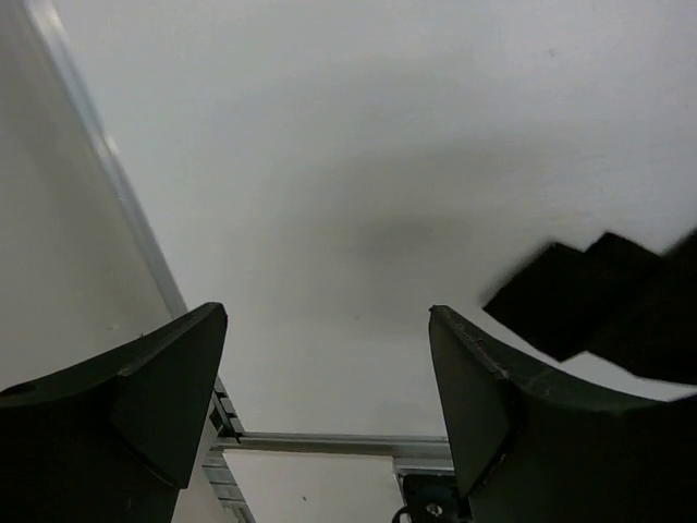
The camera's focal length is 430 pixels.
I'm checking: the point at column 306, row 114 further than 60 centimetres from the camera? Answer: no
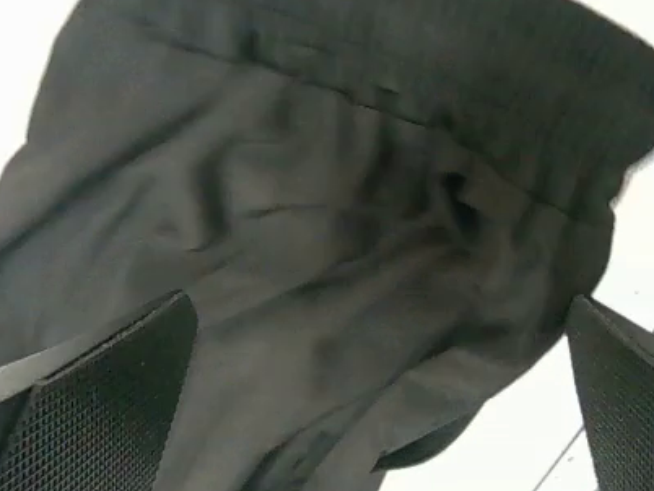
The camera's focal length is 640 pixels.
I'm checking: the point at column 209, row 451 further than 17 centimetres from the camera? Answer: yes
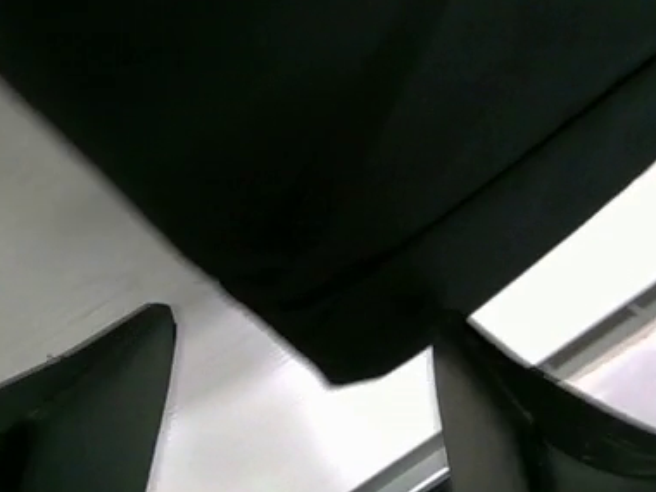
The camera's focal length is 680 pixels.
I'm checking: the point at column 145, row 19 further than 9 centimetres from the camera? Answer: yes
